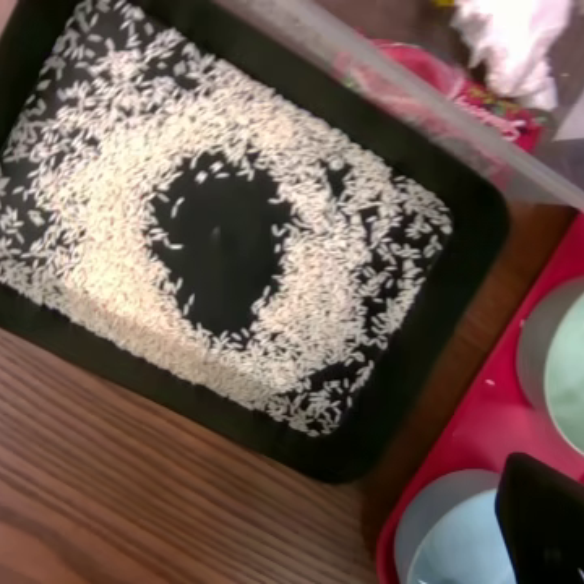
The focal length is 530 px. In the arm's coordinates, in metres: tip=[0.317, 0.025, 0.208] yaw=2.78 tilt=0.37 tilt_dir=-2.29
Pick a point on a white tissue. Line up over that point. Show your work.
White tissue: pixel (511, 30)
Going straight down, the gripper lands at: (195, 311)
Error right in the image ≈ 0.161 m
Error up in the image ≈ 0.153 m
Image right, in the arm's axes = (cos(yaw), sin(yaw)) = (cos(2.78), sin(2.78)) = (-0.935, 0.354)
Image up, in the arm's axes = (-sin(yaw), cos(yaw)) = (-0.354, -0.935)
Move = error right × image right + error up × image up = 0.161 × (-0.935, 0.354) + 0.153 × (-0.354, -0.935) = (-0.205, -0.086) m
Goal = tip + move = (0.317, 0.025) + (-0.205, -0.086) = (0.112, -0.061) m
Length of the move = √((-0.205)² + (-0.086)²) = 0.222 m
Lined up already (within 0.02 m)? 0.222 ≥ 0.02, so no
